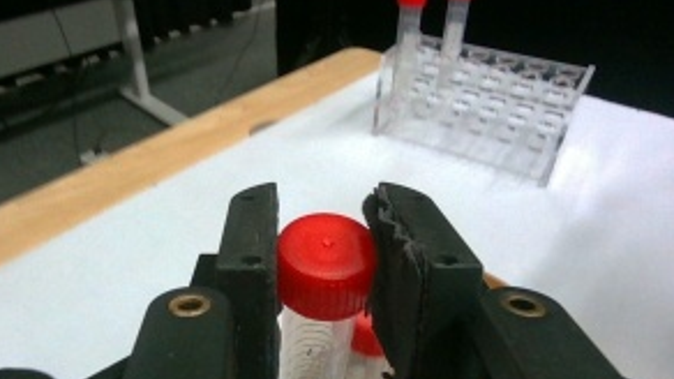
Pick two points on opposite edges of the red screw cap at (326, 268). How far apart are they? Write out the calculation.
Actual size ~ 1.9 cm
Endpoints: (326, 213), (326, 320)
Size in pixels = 320 - 213 = 107 px
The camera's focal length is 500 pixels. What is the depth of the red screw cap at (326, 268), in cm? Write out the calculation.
Depth = focal length * actual size / size in pixels = 500 * 1.9 / 107 = 8.9 cm
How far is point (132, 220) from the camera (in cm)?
37.3
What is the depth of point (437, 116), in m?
0.429
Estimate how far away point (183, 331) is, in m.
0.063
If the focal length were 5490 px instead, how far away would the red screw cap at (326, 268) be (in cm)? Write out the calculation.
Depth = focal length * actual size / size in pixels = 5490 * 1.9 / 107 = 97.5 cm
